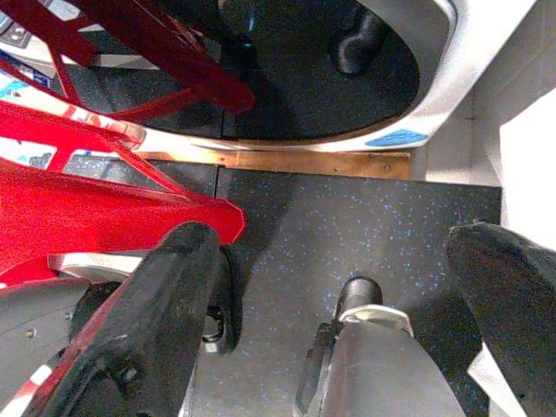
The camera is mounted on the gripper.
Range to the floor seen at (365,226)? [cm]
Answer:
59.8 cm.
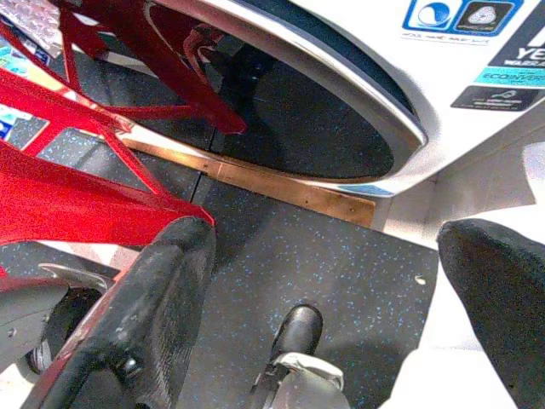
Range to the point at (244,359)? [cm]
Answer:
63.4 cm.
